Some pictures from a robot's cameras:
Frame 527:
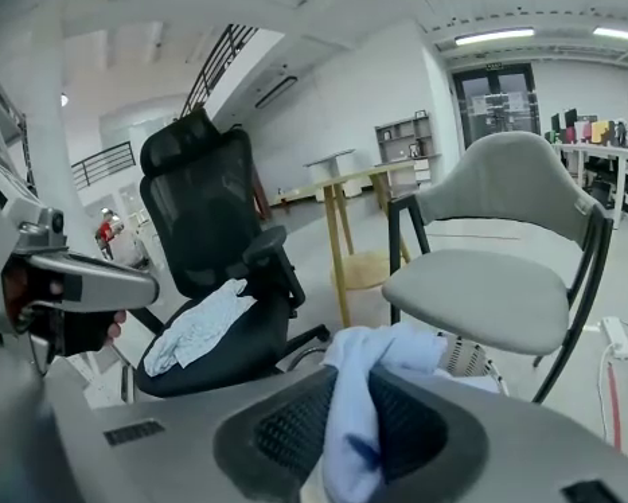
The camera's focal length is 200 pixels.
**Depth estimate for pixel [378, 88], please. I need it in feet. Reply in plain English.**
Close to 8.2 feet.

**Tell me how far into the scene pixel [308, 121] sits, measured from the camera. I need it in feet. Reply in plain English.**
Roughly 11.6 feet.

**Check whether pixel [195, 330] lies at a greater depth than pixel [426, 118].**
no

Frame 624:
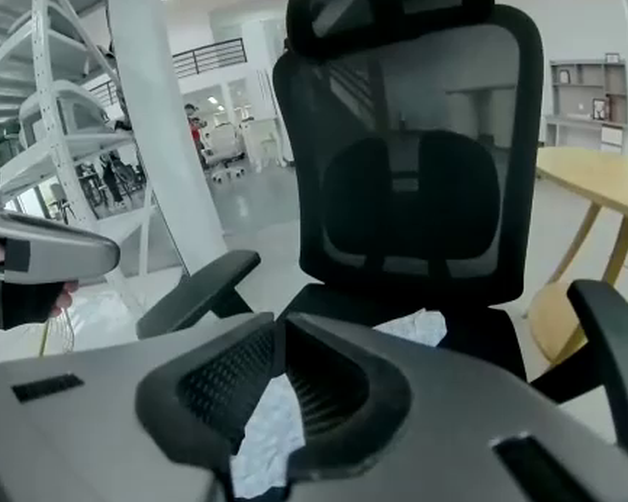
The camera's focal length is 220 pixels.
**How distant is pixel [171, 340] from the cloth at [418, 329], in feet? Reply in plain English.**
Just about 1.3 feet.

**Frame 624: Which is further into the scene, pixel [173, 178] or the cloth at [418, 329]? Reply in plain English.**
I'd go with pixel [173, 178].

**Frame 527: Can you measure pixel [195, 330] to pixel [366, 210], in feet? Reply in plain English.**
8.8 feet or so.

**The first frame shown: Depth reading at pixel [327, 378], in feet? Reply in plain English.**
Roughly 0.3 feet from the viewpoint.

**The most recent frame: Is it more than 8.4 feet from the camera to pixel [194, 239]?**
no

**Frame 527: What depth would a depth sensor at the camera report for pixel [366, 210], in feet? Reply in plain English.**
About 9.4 feet.

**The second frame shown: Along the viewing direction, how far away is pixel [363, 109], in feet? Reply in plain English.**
It's 1.1 feet away.

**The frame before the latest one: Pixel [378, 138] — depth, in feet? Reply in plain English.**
Looks like 9.3 feet.

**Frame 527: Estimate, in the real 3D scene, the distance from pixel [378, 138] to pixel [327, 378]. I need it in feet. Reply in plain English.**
Close to 11.2 feet.

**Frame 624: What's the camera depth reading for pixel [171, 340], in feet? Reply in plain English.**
Roughly 0.2 feet from the viewpoint.

